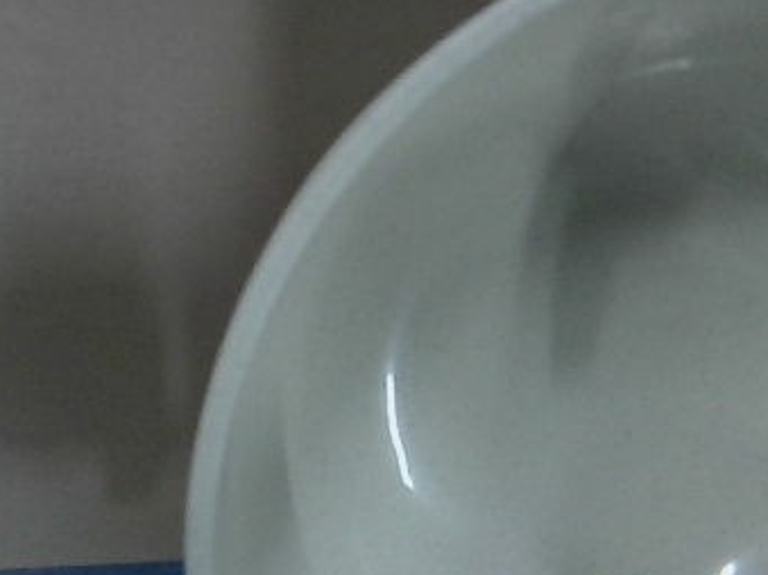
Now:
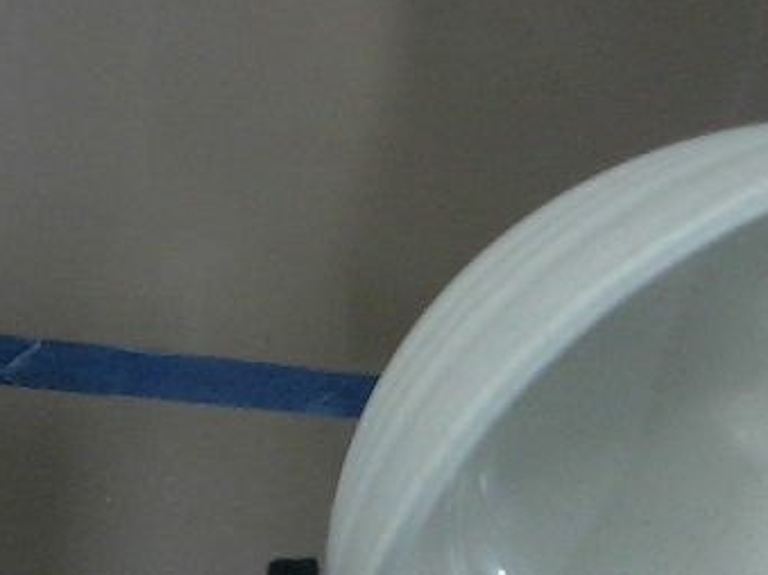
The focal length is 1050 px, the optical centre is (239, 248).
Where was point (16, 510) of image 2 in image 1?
out of view
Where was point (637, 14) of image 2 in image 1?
out of view
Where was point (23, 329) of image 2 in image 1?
out of view
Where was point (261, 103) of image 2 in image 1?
out of view
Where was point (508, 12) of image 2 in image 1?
out of view
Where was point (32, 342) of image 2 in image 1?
out of view
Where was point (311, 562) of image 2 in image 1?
on the gripper
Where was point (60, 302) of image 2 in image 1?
out of view
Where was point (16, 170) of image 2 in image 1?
out of view
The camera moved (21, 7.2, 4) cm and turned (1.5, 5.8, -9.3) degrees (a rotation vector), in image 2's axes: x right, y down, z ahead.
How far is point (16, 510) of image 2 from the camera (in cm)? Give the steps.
Match in image 1: out of view, so can't triangulate
Estimated depth ~ 20.5 cm
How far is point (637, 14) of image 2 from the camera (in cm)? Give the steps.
Match in image 1: out of view, so can't triangulate
Estimated depth ~ 20.3 cm
